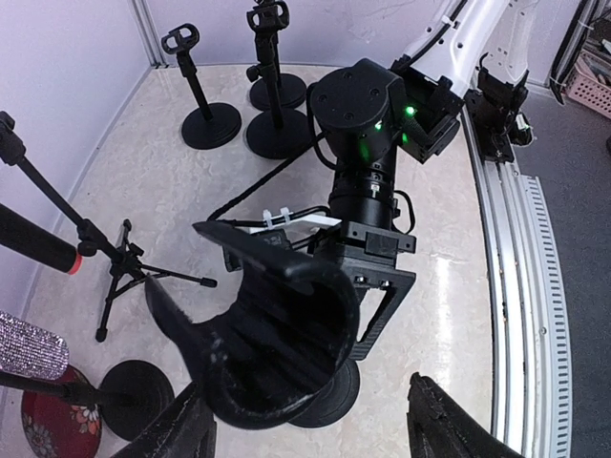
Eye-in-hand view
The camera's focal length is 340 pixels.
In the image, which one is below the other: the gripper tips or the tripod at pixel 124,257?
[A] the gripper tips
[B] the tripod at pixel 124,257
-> [A]
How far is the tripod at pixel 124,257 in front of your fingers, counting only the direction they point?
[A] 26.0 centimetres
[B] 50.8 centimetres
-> [A]
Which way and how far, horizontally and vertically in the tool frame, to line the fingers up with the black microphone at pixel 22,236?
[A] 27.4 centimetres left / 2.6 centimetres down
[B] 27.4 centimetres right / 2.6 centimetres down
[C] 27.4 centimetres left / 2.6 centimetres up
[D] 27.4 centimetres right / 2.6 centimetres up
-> [A]
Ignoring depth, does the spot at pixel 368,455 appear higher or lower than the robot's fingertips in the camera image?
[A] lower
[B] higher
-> [A]
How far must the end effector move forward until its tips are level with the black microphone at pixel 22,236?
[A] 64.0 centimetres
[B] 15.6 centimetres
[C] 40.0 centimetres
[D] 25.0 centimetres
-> [B]
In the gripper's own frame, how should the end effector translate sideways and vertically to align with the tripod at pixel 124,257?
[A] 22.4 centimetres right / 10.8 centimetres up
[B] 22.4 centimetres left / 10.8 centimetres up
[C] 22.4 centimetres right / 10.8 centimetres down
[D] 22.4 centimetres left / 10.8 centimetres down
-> [D]
